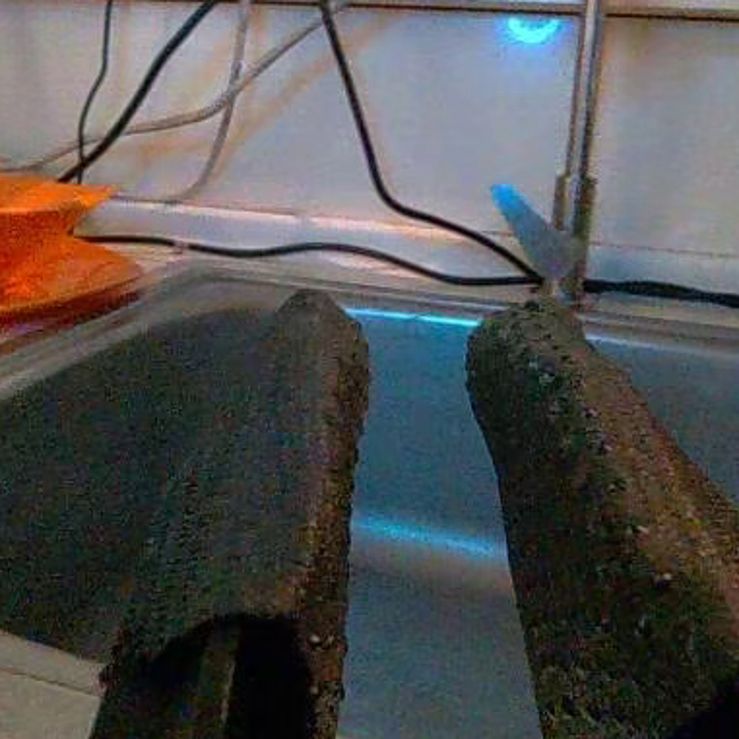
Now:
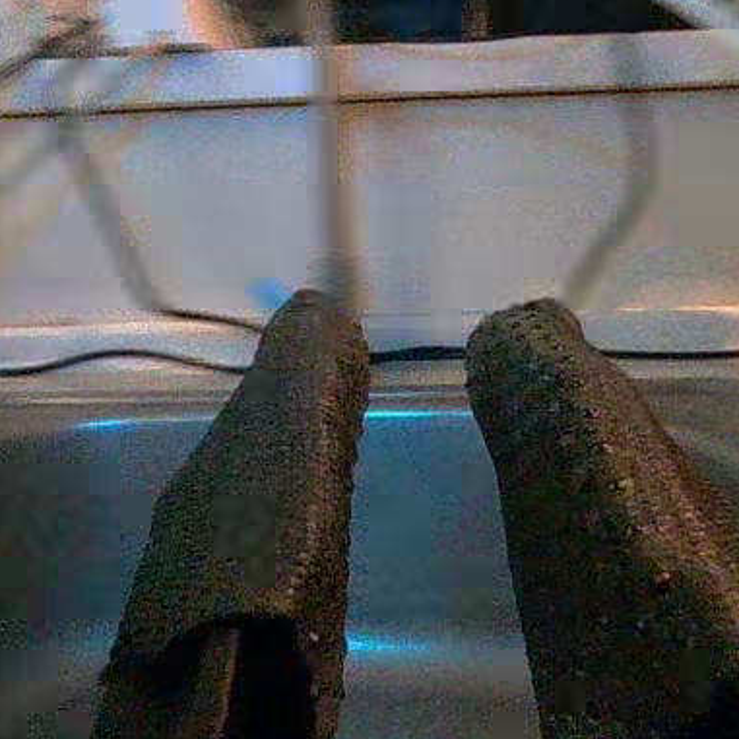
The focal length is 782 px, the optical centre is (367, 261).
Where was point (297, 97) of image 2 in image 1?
[559, 5]
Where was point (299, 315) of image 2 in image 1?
on the gripper
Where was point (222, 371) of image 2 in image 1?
[432, 277]
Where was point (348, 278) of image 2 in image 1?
[585, 199]
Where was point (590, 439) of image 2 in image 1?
on the gripper
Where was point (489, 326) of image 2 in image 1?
on the gripper
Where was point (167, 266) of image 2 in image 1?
[397, 167]
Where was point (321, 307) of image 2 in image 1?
on the gripper
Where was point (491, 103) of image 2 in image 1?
out of view
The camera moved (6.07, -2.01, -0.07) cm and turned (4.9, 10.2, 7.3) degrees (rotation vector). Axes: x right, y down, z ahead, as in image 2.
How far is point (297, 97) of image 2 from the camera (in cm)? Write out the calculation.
Same point in image 1: (559, 5)
Lens distortion: small
Corrected for the turn = (559, 5) rotated by (-4.9, -10.2, -7.3) degrees = (386, 70)
Disparity in x = 386 - 297 = 89 px
Pixels from centre = 386 - 367 = 19 px
Depth = (focal length · move right - pixels from centre · move ahead) / disparity = (782 · 6.07 - 19 · (-0.07)) / 89 = (4746.74 - (-1.33)) / 89 = 4748.07 / 89 = 53.3 cm
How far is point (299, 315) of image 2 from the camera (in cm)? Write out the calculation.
Same point in image 1: it moves with the camera, so can't triangulate
Depth ≈ 9.7 cm
